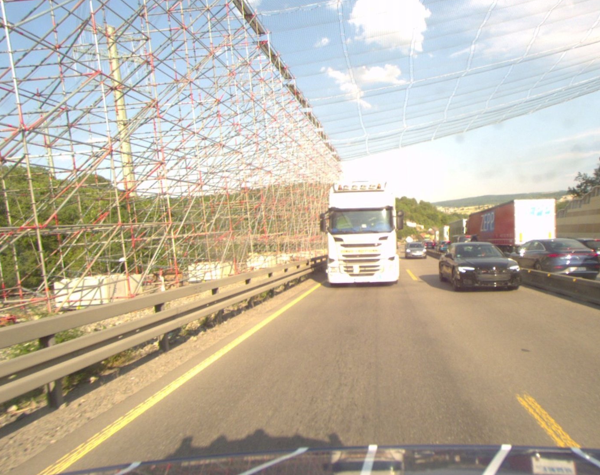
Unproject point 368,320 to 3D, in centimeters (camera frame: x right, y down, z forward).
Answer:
(152, 176, 820)

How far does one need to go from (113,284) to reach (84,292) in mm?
720

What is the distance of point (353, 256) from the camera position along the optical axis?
12.9m

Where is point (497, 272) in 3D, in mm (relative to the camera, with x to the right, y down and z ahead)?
(6050, 1058, 11105)

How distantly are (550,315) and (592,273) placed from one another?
5.24 m

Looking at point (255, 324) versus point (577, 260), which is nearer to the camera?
point (255, 324)

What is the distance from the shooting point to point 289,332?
24.9 feet

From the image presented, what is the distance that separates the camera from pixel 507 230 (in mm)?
24284

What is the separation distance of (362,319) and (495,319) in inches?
109

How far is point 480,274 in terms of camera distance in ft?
36.1

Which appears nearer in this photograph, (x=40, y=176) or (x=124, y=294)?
(x=124, y=294)

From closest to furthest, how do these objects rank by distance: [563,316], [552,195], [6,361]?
[6,361]
[563,316]
[552,195]

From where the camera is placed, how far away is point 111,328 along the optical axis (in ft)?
17.0

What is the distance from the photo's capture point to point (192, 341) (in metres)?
7.32

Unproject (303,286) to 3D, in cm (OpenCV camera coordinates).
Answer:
(29, 192, 1547)

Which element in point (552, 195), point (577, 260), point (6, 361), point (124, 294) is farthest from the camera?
point (552, 195)

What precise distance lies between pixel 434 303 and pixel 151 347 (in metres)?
6.75

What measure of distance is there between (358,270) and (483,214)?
22.6m

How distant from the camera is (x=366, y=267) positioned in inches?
506

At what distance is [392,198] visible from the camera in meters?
15.9

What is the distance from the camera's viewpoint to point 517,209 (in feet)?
74.4

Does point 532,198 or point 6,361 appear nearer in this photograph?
point 6,361

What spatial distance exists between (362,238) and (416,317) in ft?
16.8
